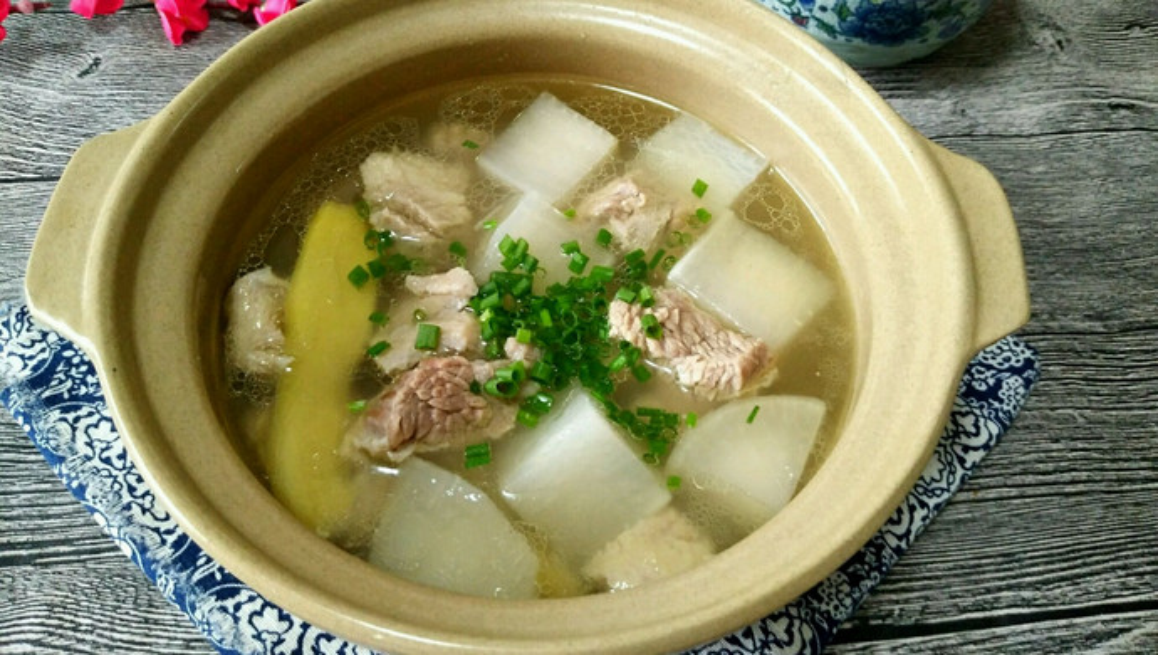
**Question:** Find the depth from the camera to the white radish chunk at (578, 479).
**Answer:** 33.2 centimetres

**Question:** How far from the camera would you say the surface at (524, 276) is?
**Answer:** 36.3 centimetres

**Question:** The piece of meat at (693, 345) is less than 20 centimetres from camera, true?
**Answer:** No

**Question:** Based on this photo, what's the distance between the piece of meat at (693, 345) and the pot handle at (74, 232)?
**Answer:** 16.3 centimetres

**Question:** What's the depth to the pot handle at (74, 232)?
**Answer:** 30.9 centimetres

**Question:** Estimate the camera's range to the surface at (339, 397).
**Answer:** 34.0 centimetres

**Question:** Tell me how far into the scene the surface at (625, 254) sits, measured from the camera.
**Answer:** 37.8 centimetres

